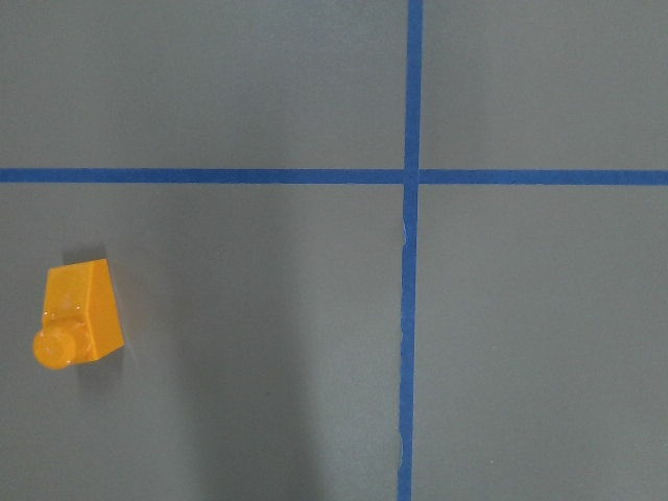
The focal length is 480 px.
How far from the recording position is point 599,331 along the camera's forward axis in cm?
33.4

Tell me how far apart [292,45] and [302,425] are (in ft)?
0.864

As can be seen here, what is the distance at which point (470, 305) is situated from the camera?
33.4 cm

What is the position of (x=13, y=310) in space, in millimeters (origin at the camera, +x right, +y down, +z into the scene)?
(-230, 44, 344)

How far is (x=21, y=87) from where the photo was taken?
330 millimetres

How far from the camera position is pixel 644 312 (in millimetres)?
332

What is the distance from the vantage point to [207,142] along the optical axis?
1.083 feet

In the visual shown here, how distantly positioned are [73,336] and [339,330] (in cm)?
16.9

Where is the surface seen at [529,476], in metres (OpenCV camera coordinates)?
(0.138, 0.162, 0.343)

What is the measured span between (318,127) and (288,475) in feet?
0.812

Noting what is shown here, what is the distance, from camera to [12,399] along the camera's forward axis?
349mm

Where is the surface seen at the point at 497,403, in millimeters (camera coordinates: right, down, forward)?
(114, 109, 339)

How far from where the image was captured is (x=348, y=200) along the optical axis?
1.085 ft

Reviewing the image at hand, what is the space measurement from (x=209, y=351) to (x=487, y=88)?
0.864 ft

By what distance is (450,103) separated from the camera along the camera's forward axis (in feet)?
1.062

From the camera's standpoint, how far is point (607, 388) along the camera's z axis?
0.337 metres

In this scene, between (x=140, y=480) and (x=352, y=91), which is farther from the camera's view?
(x=140, y=480)

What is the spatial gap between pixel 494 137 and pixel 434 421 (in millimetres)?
201

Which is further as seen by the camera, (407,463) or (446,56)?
(407,463)

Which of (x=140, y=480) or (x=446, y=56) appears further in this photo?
(x=140, y=480)

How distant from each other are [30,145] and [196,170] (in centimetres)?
11.7
